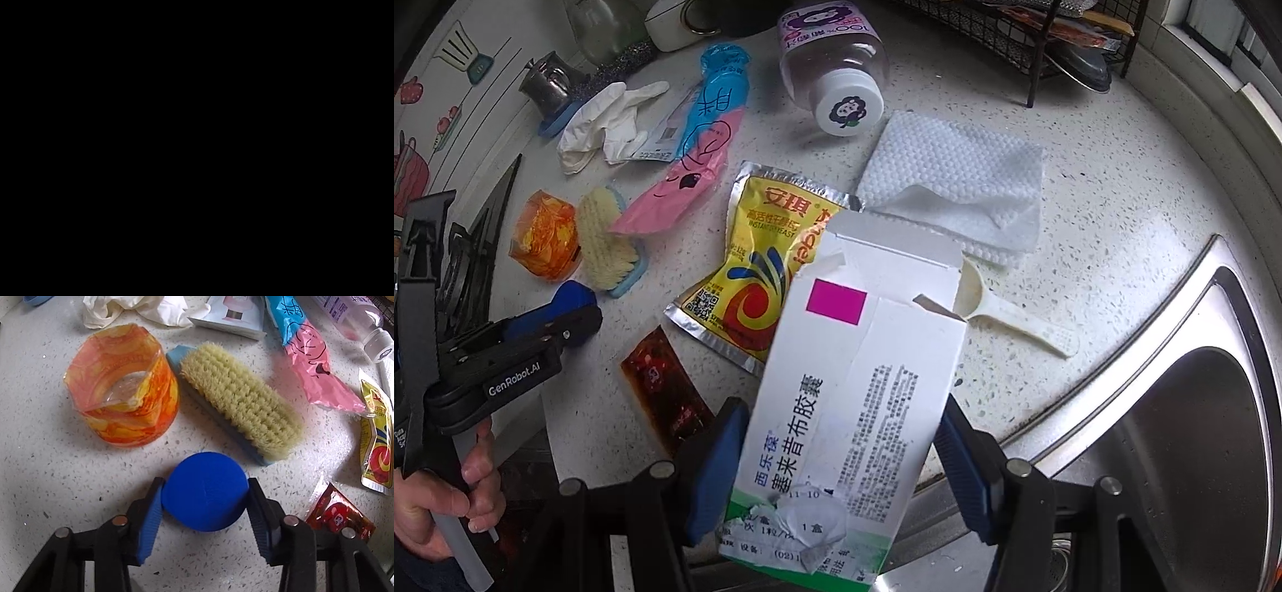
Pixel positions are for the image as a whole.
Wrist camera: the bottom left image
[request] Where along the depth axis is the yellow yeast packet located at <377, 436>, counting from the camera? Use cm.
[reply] 12.1 cm
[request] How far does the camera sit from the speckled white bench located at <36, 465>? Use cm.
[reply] 12.2 cm
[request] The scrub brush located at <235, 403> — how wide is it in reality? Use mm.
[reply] 37 mm
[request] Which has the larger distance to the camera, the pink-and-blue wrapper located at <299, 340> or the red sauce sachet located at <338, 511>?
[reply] the pink-and-blue wrapper
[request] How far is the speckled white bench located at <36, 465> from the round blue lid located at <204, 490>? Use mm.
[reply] 142 mm
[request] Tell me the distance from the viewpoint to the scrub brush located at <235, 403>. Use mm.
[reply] 111 mm
